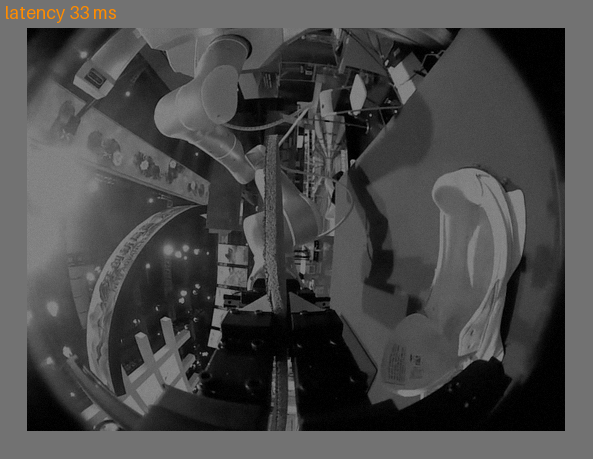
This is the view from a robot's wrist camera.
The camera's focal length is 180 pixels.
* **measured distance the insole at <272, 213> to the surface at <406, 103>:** 0.4 m.
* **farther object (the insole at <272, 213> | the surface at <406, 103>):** The surface at <406, 103>.
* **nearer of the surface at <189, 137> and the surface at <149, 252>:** The surface at <189, 137>.
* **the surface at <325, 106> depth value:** 1.4 m.
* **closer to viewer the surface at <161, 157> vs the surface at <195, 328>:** The surface at <161, 157>.
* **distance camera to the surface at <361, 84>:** 1.1 m.
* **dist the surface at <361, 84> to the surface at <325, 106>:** 0.4 m.
